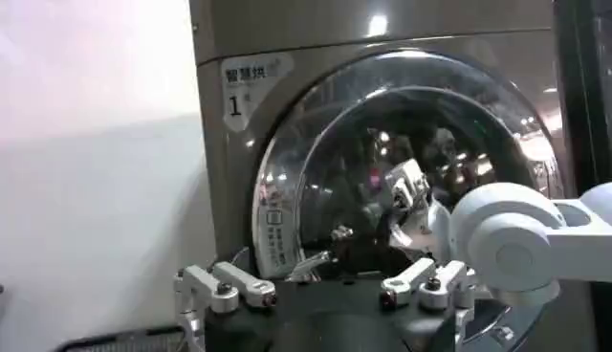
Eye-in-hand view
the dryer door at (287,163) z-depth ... 504 mm
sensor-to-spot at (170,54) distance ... 1262 mm
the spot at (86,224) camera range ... 1190 mm
